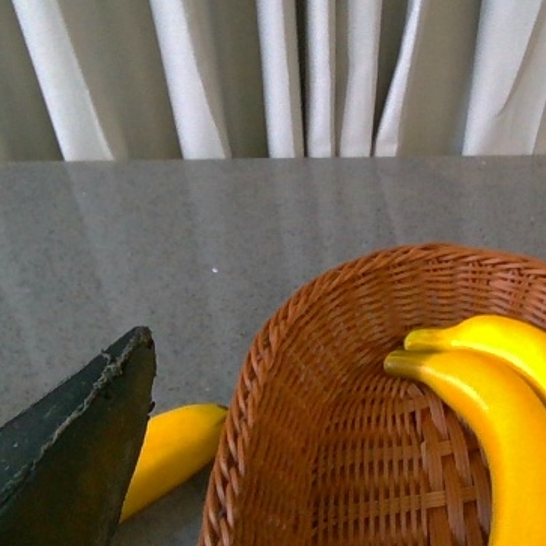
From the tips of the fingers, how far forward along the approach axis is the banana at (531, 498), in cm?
approx. 9.3 cm
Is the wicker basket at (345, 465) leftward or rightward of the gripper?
left
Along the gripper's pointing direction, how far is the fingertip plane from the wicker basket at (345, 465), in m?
approx. 0.144 m
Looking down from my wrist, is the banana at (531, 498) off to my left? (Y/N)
N
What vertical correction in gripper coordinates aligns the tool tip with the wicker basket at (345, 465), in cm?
down 22.1 cm
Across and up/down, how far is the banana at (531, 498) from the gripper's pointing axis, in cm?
right 7.2 cm, down 17.6 cm
